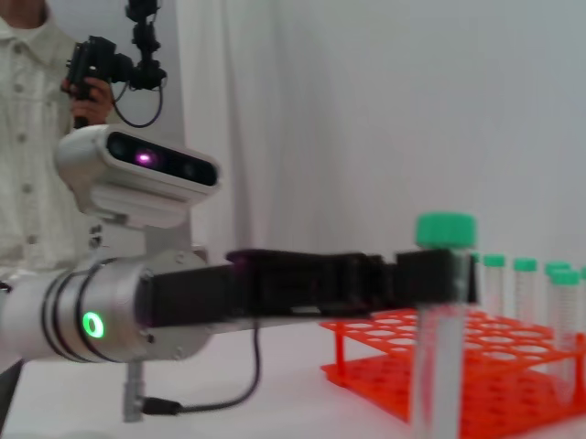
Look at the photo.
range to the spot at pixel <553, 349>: 43.7 cm.
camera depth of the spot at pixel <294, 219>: 125.9 cm.
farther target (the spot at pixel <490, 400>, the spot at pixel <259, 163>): The spot at pixel <259, 163>.
